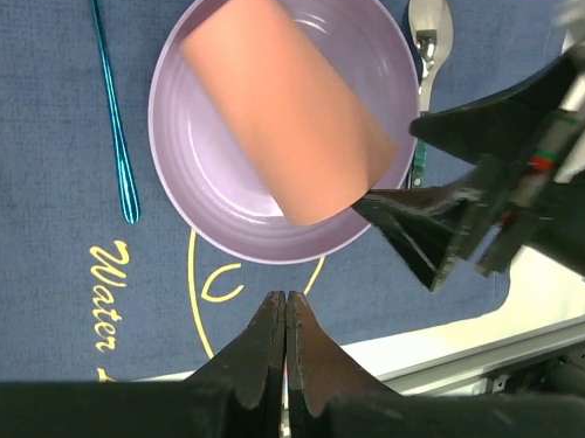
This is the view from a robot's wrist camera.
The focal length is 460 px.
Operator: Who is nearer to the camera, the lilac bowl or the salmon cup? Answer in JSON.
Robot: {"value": "salmon cup"}
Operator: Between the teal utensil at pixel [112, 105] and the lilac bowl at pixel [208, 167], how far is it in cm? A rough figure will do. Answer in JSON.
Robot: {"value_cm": 7}
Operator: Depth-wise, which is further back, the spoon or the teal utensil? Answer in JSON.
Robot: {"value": "spoon"}
